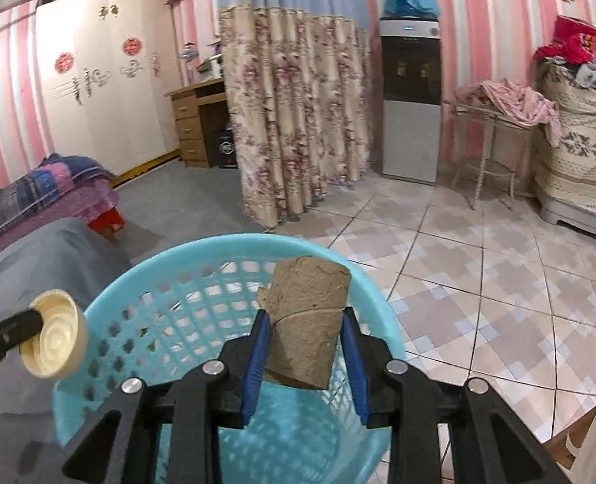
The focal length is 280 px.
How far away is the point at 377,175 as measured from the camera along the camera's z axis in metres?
1.722

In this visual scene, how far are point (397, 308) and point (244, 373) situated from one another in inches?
31.67

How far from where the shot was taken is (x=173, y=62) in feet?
7.777

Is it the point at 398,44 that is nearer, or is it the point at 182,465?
the point at 182,465

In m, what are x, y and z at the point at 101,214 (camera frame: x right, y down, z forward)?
(-0.954, -0.133, 1.094)

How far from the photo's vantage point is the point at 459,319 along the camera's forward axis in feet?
2.350

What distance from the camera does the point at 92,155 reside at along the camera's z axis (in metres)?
1.982

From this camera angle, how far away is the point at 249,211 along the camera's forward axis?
3.855 ft

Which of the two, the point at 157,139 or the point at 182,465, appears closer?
the point at 182,465

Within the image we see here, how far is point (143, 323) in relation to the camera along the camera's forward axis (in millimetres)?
235

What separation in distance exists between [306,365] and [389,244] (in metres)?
1.041

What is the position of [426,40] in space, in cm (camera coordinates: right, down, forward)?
(69.6, -110.6, 108.5)

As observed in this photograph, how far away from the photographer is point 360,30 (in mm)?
1207

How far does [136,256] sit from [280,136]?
2.937ft

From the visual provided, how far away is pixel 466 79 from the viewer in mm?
1293

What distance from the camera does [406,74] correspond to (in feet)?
4.192

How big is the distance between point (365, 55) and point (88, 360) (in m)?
1.805

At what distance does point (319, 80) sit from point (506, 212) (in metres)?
1.203

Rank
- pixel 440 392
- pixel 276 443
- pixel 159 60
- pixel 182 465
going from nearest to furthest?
pixel 182 465 → pixel 440 392 → pixel 276 443 → pixel 159 60

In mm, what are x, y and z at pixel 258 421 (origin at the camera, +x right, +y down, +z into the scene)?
(-54, 239, 308)

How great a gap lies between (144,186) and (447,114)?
2.428 m

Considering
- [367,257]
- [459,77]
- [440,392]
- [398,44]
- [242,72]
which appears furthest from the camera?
[459,77]

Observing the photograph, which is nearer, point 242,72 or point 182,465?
point 182,465
